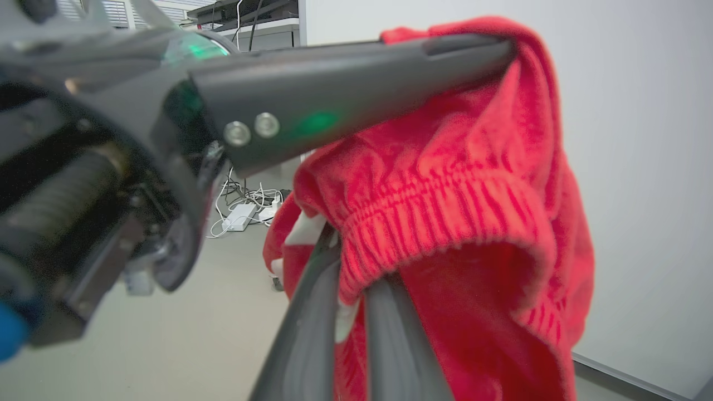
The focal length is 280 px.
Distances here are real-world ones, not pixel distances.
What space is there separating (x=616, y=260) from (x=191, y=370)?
0.916m

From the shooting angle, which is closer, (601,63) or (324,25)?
(601,63)

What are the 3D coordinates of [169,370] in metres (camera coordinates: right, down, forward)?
(-0.437, 0.402, 0.615)

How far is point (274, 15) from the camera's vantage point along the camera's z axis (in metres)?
0.992

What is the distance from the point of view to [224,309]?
781mm

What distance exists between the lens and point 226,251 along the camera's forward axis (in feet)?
3.409

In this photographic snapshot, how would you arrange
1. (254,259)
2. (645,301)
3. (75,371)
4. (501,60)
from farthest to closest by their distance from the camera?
(254,259) → (75,371) → (645,301) → (501,60)

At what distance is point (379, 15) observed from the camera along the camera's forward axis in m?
0.585

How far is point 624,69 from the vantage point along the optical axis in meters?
0.395

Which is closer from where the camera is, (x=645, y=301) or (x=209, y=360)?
(x=645, y=301)

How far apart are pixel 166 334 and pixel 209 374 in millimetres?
199

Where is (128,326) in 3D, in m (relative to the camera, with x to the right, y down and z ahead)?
(-0.627, 0.355, 0.724)

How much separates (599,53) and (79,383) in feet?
4.015

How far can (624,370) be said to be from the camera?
52.5 centimetres

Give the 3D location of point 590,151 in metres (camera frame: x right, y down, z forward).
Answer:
(0.401, -0.080, 0.453)

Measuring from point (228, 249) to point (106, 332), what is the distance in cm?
42.6

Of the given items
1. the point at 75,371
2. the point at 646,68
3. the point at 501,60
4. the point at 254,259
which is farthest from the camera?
the point at 254,259

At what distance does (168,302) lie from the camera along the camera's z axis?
0.804 meters

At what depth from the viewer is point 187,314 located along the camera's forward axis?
2.507ft

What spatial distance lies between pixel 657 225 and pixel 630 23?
1.058 ft

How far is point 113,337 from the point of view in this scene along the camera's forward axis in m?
0.691

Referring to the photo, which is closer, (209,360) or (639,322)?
(639,322)

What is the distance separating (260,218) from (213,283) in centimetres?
41.5
